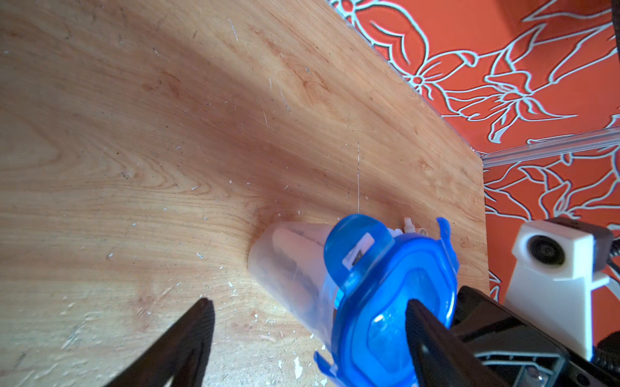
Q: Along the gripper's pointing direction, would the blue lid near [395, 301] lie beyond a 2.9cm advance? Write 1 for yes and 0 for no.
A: 0
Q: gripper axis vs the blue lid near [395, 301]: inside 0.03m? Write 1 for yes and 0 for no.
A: 0
